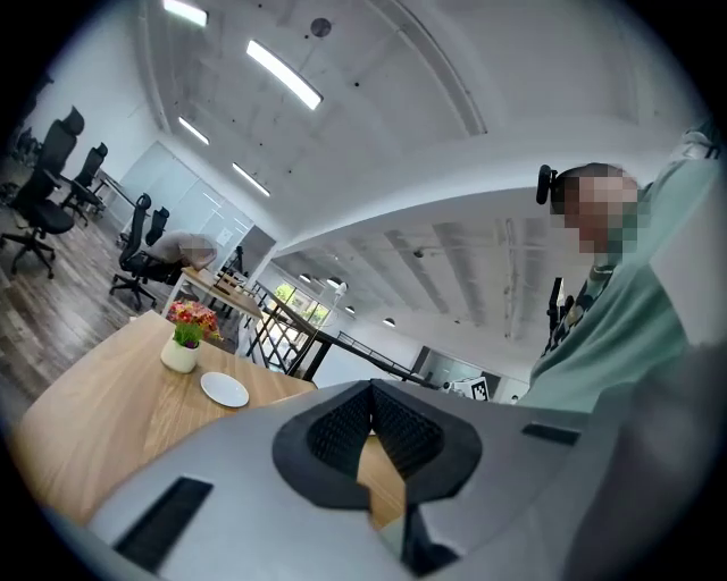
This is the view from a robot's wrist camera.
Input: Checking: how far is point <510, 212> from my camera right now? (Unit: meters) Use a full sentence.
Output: Point <510, 212> lies at roughly 0.80 m from the camera.
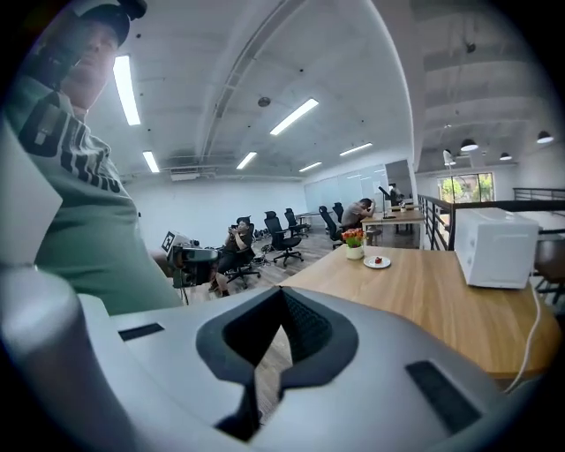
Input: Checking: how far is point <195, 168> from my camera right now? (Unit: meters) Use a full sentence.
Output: Point <195, 168> lies at roughly 3.81 m from the camera.
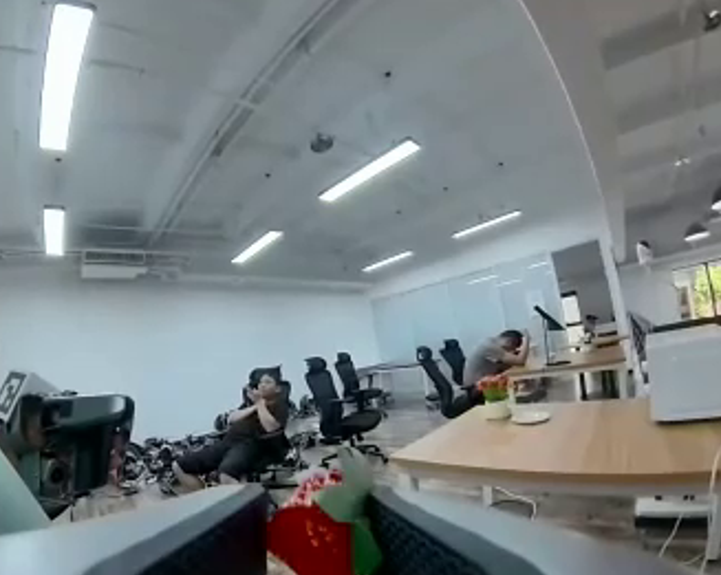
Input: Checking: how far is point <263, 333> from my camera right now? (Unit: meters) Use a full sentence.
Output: Point <263, 333> lies at roughly 6.05 m from the camera.
